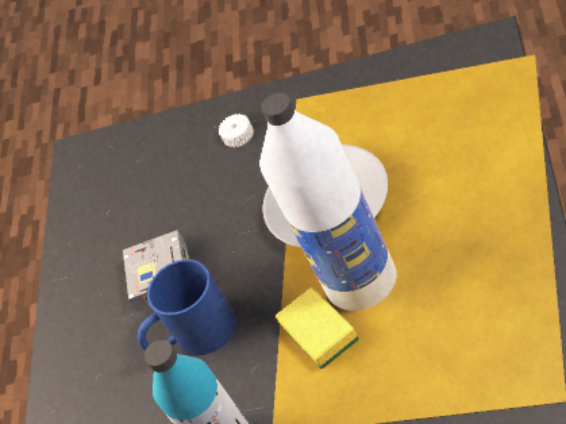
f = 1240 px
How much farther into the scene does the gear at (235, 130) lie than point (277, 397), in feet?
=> Depth difference is 0.9 ft.
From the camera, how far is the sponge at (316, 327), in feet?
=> It's roughly 4.6 ft from the lens.
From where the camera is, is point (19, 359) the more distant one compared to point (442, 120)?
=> yes
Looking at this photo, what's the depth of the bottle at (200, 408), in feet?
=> That's 4.2 ft.
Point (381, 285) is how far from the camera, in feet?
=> I'd say 4.7 ft.
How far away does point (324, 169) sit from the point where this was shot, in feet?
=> Approximately 4.2 ft.
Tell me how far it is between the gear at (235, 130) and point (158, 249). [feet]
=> Somewhere around 0.7 ft.
